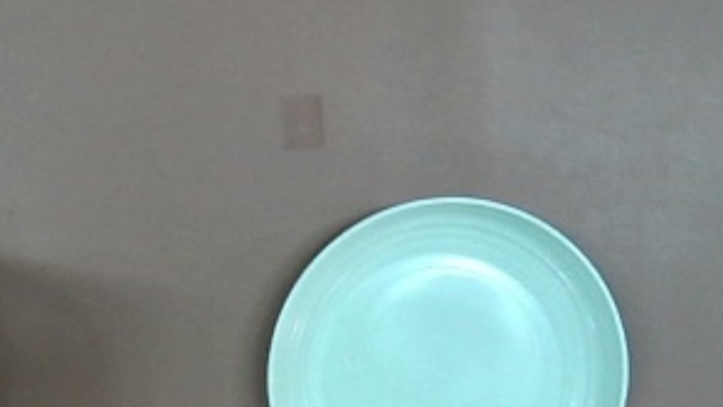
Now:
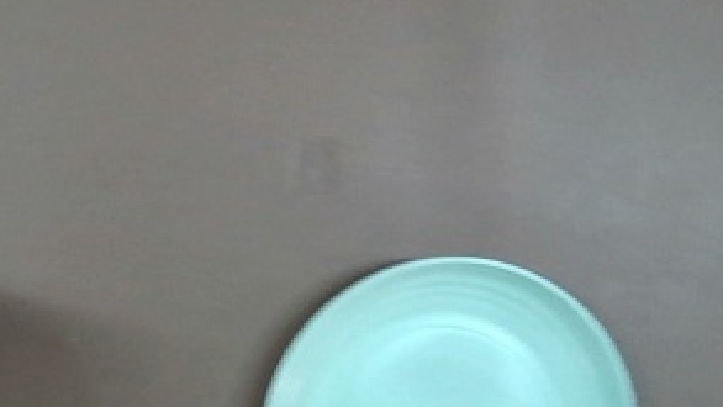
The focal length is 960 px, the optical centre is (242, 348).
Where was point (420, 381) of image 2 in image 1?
[417, 320]
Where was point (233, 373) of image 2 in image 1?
[239, 323]
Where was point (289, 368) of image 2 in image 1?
[292, 314]
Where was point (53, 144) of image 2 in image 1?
[58, 118]
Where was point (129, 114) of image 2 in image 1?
[127, 86]
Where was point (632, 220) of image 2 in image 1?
[615, 154]
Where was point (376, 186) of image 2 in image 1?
[363, 137]
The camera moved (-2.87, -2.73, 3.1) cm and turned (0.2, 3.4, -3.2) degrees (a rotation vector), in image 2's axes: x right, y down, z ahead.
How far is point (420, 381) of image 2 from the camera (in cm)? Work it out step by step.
In image 1: (417, 320)
Lens distortion: small
Without the rotation = (417, 320) rotated by (-0.2, -3.4, 3.2) degrees = (360, 332)
Parallax in x = 360 − 420 = -60 px
Pixels from centre = 360 − 242 = 118 px
Depth = (focal length × move right − pixels from centre × move ahead) / parallax = (960 × (-2.87) − 118 × 3.1) / (-60) = (-2755.2 − 365.8) / (-60) = -3121 / (-60) = 52.0 cm
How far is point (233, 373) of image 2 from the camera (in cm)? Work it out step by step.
In image 1: (239, 323)
Lens distortion: small
Without the rotation = (239, 323) rotated by (-0.2, -3.4, 3.2) degrees = (183, 325)
Parallax in x = 183 − 233 = -50 px
Pixels from centre = 183 − 242 = -59 px
Depth = (focal length × move right − pixels from centre × move ahead) / parallax = (960 × (-2.87) − (-59) × 3.1) / (-50) = (-2755.2 − (-182.9)) / (-50) = -2572.3 / (-50) = 51.4 cm
